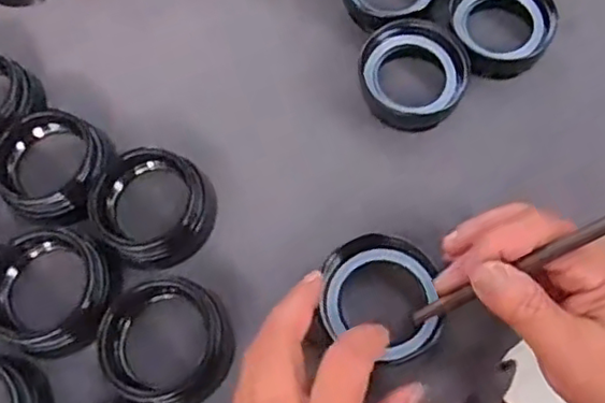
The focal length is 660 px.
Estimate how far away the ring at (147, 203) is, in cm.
38.9
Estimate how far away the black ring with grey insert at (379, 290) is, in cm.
34.6
